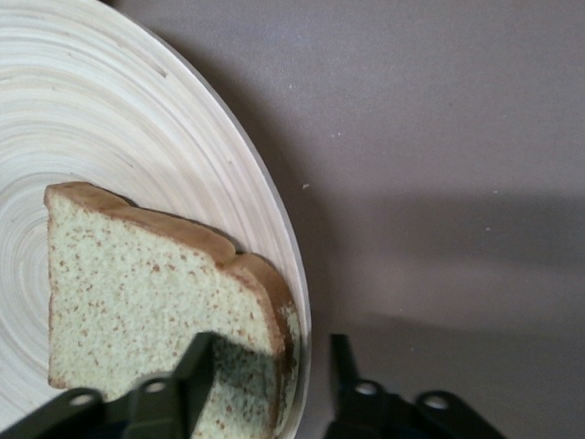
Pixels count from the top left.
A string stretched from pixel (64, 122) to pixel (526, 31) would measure 8.5in.
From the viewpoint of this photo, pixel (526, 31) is 6.0in away.
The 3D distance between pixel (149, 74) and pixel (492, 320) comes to 7.4in.
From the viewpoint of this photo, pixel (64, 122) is 7.7in away.
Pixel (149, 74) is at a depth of 6.4in.
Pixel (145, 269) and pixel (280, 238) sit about 2.6in from each other.
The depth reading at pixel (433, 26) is 6.4in.
